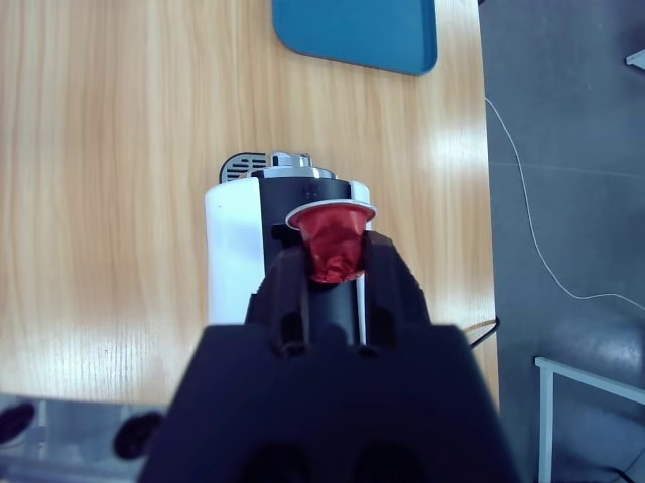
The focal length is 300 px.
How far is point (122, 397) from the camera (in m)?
0.31
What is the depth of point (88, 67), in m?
0.30
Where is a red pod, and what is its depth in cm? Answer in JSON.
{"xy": [333, 225], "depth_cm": 11.8}
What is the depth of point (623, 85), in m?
1.85
